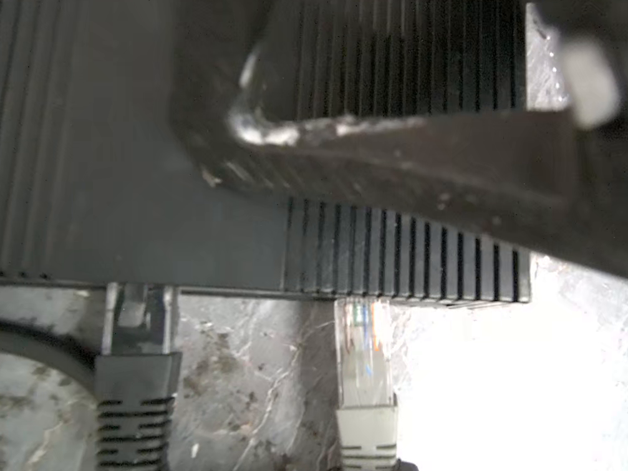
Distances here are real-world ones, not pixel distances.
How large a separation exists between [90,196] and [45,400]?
0.04 meters

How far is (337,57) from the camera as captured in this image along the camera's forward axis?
8.9cm

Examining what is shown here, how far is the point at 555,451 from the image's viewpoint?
4.05 inches

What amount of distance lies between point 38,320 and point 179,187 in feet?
0.15

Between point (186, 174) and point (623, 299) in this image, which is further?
point (623, 299)

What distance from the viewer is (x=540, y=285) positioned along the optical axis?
11.1 centimetres

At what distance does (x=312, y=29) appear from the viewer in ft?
0.29

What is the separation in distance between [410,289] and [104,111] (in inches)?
2.66

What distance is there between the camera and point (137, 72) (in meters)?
0.09

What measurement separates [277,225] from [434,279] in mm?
33

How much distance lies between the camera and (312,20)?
0.296 feet

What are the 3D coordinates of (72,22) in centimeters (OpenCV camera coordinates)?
(-4.6, -3.8, 9.0)

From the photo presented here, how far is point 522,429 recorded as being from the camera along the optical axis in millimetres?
103

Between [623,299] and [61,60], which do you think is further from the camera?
[623,299]

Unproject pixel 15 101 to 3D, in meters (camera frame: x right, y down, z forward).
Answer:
(-0.054, -0.023, 0.087)

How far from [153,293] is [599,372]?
0.381 feet

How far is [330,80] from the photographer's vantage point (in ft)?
0.29

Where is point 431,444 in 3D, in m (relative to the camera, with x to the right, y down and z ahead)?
(0.030, 0.049, 0.101)

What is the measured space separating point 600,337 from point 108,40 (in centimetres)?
13.8

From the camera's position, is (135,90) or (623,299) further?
(623,299)

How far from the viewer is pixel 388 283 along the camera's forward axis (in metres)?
0.08
